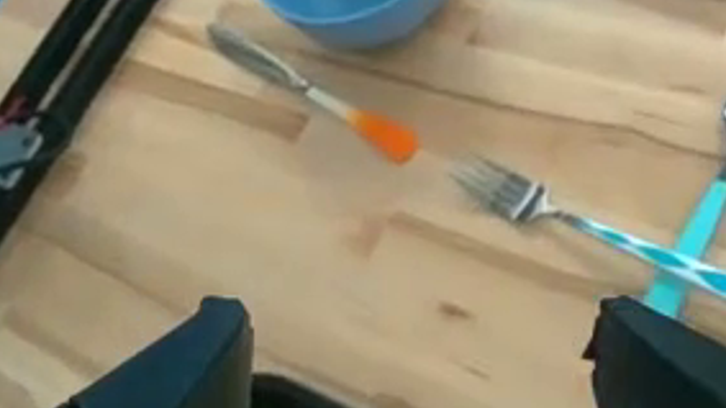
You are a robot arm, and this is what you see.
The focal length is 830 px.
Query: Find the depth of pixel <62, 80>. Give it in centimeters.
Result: 70.7 cm.
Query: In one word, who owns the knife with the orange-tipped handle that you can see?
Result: Unknown
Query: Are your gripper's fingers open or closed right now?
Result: They are open, with a wide gap between them.
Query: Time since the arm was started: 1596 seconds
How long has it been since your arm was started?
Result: 1596 seconds
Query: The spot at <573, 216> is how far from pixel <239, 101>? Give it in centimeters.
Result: 27.6 cm.
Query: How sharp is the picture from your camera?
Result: Somewhat blurry and low-resolution.
